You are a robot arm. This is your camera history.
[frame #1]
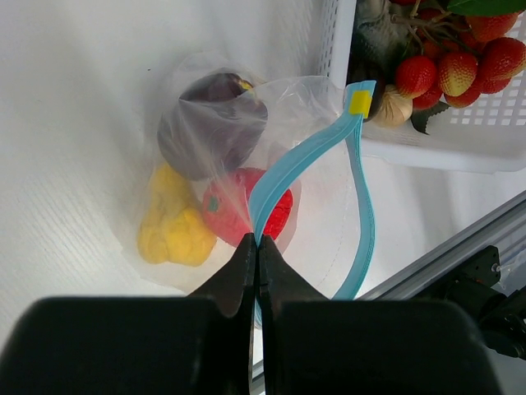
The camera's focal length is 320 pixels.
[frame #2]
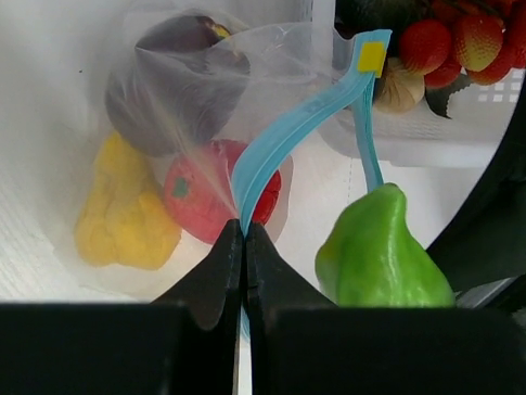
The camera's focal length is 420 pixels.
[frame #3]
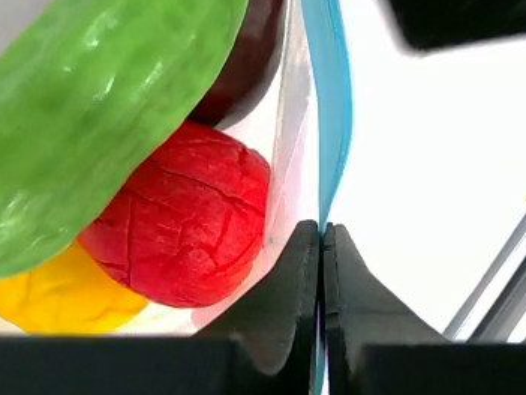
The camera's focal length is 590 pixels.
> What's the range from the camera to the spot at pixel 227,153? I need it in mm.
206
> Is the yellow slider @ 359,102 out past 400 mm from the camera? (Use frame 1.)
Nope.
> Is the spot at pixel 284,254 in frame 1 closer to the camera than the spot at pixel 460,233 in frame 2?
Nope.
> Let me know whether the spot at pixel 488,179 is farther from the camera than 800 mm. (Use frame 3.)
Nope.
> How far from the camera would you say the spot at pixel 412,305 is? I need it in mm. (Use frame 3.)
321
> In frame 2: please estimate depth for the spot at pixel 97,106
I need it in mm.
284
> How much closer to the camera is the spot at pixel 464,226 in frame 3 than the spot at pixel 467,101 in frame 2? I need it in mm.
95
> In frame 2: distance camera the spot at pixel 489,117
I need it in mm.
403
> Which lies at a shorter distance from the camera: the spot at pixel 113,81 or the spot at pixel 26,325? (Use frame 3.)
spot at pixel 113,81
